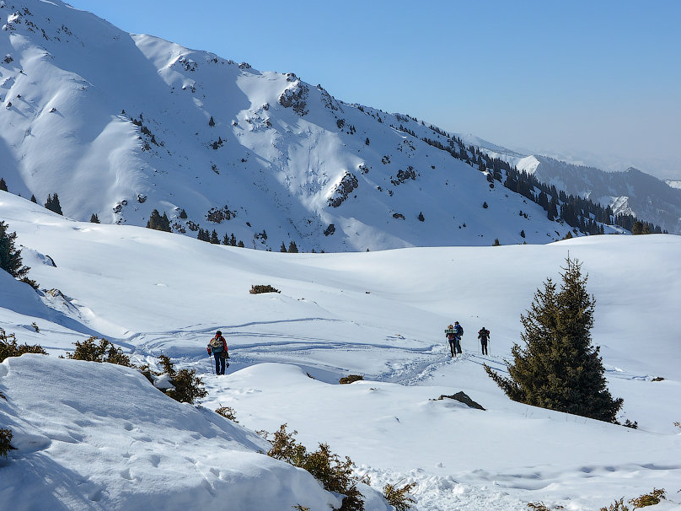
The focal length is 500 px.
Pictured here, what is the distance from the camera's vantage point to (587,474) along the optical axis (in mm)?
9271

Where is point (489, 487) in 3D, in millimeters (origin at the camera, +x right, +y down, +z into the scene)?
(2474, 3844, 8430)

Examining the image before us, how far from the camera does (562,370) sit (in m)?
16.6

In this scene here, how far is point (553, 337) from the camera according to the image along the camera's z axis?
16766 millimetres

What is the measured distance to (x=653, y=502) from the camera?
6.93m

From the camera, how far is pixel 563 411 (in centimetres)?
1633

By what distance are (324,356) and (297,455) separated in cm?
1531

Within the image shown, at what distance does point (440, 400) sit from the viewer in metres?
13.5

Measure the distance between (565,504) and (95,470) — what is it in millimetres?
6656

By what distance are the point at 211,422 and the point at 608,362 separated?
30019 millimetres

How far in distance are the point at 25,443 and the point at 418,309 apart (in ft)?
109

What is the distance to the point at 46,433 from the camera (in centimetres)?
511

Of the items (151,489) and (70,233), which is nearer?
(151,489)

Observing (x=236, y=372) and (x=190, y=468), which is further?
(x=236, y=372)

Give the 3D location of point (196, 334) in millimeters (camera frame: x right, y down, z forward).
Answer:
(-6289, 3437, 22052)

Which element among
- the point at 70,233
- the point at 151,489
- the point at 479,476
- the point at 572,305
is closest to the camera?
the point at 151,489

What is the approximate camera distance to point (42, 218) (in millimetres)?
54911

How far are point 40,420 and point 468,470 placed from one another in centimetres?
701

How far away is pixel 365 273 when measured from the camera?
51.1 meters

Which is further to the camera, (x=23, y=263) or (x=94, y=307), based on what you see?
(x=23, y=263)

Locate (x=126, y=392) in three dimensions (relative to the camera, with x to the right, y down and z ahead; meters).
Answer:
(-2.96, 1.88, 6.99)

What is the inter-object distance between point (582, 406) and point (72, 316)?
810 inches

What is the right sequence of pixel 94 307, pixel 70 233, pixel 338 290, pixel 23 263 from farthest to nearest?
pixel 70 233 → pixel 338 290 → pixel 23 263 → pixel 94 307
